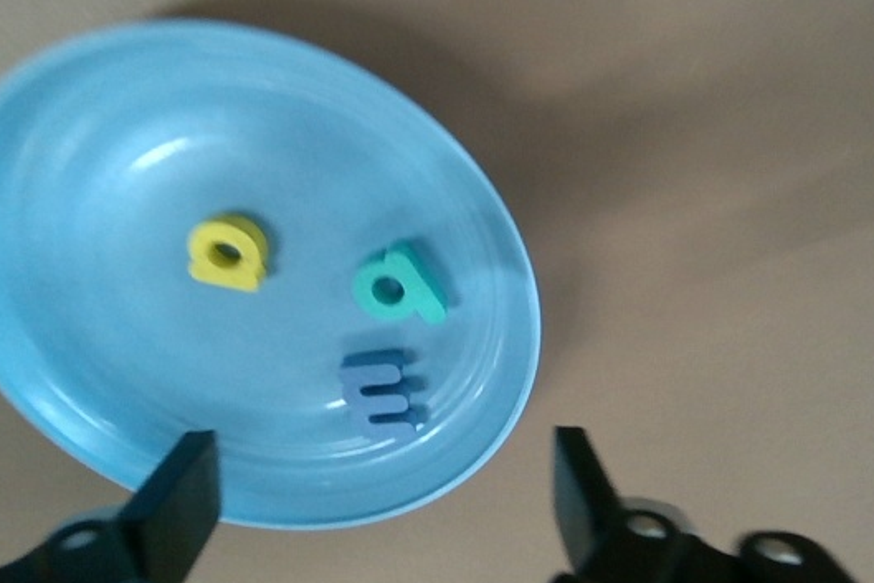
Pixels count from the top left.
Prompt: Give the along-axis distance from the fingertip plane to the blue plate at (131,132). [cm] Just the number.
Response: 4.3

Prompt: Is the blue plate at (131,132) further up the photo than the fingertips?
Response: yes

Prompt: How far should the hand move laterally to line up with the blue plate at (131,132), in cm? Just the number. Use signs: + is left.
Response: 8.3

